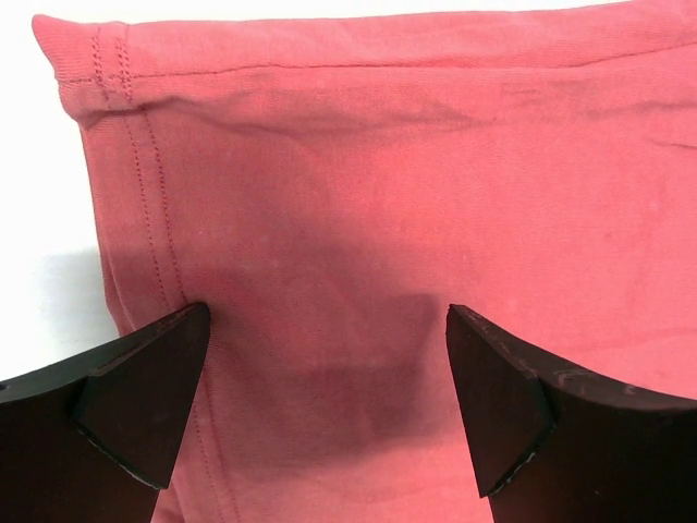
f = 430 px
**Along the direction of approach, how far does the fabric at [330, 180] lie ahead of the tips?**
3.3 cm.

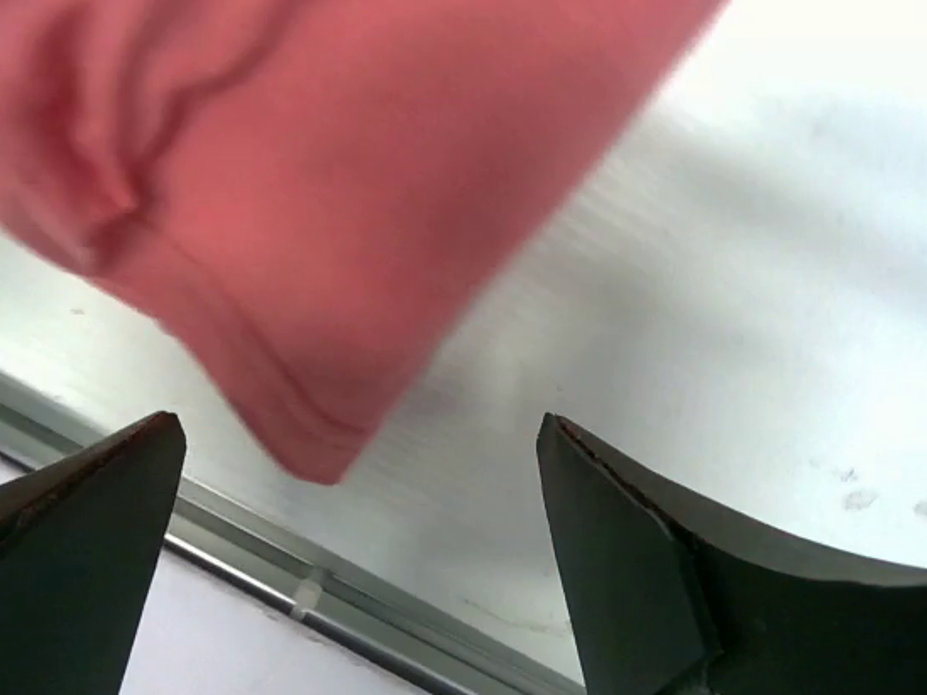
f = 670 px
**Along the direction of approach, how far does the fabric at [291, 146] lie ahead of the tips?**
5.1 cm.

